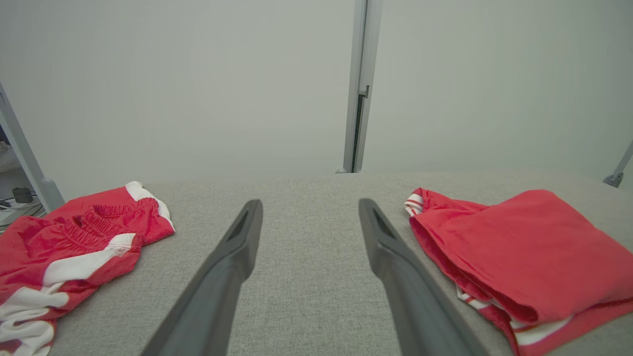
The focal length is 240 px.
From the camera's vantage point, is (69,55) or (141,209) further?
(69,55)

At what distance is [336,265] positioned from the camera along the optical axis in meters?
0.257

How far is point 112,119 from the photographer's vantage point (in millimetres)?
681

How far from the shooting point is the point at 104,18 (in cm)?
56.6

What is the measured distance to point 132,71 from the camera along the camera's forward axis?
630mm

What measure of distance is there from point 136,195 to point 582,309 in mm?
555

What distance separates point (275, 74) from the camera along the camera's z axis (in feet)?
2.207

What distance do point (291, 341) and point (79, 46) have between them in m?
0.860

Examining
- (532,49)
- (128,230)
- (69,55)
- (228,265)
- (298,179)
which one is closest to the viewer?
(228,265)

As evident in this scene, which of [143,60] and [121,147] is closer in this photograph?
[143,60]

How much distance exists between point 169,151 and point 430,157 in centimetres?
84.3

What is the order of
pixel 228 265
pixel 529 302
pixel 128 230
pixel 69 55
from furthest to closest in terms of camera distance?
1. pixel 69 55
2. pixel 128 230
3. pixel 529 302
4. pixel 228 265

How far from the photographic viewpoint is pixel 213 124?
2.361 feet

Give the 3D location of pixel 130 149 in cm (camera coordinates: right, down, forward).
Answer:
(-57.0, -12.0, 72.8)

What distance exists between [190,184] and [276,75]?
0.405m

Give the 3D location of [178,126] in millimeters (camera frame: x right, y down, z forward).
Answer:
(-409, -183, 712)

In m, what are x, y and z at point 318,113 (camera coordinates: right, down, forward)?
(0.004, -0.227, 0.737)

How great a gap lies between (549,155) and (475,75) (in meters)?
0.455

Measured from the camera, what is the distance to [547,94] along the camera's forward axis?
0.742 metres

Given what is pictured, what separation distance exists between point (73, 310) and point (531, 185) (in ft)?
2.259

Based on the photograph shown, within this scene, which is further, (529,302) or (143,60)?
(143,60)

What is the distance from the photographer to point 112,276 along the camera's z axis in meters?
0.230

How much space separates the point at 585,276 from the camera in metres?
0.198
